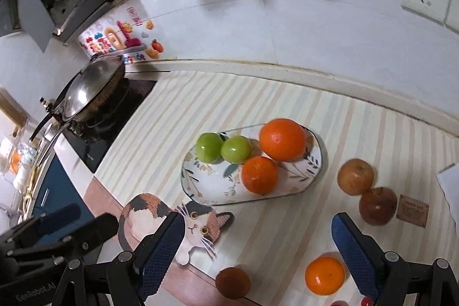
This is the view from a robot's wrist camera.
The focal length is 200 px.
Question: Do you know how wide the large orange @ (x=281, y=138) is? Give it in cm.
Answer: roughly 8.1 cm

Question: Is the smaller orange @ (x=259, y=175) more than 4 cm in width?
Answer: yes

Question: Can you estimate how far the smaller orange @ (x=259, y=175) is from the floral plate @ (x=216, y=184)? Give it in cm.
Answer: roughly 10.9 cm

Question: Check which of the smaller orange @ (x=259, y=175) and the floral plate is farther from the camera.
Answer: the floral plate

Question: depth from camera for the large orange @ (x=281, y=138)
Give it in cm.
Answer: roughly 33.5 cm

